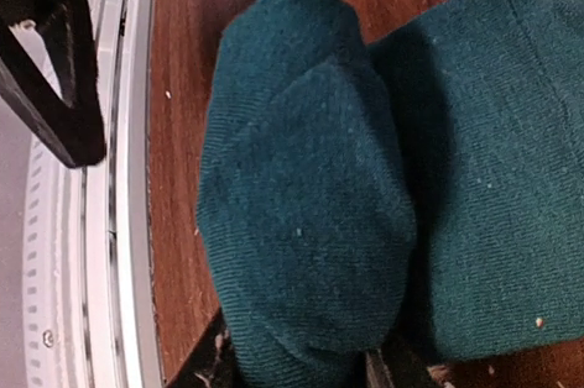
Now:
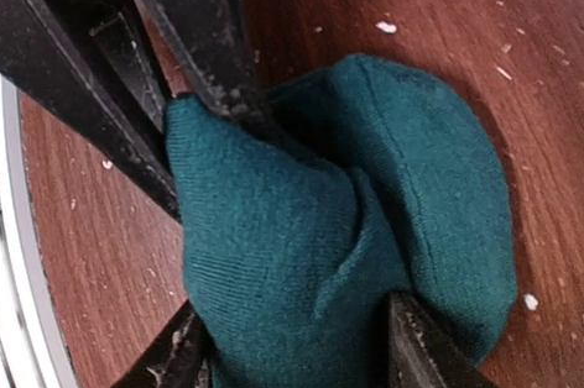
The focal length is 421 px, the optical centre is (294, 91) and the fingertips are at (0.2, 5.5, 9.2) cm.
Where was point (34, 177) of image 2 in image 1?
[156, 200]
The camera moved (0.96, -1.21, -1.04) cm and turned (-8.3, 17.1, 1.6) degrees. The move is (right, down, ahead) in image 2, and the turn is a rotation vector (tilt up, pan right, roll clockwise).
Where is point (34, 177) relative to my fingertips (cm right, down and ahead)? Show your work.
In image 1: (156, 200)
Lens distortion: too large to triangulate
Estimated depth ≈ 15.1 cm
Right of the camera ≈ -10.9 cm
Down from the camera ≈ 3.6 cm
Offset = (right, down, depth) - fingertips = (-10.9, 3.6, 15.1) - (0.2, 5.5, 9.2) = (-11.1, -1.9, 5.9) cm
If I closed now, would that point be between the fingertips? no
